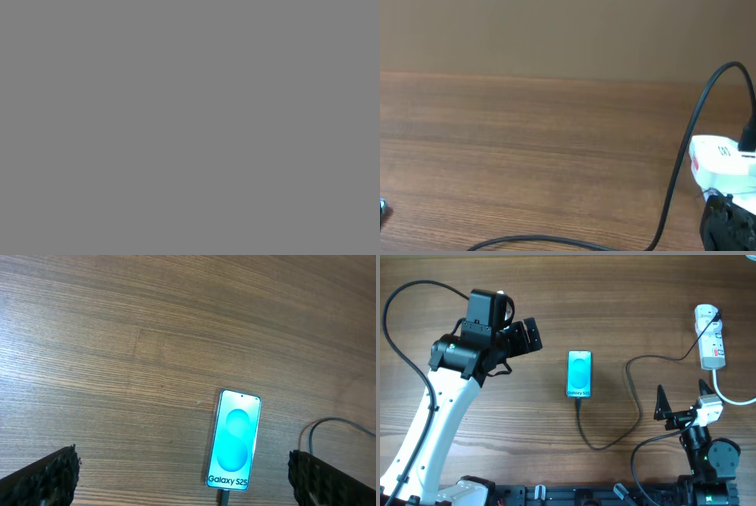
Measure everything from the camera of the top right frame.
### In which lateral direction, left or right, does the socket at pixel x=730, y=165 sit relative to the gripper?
Right.

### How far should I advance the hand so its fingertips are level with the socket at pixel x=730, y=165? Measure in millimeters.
About 187 mm.

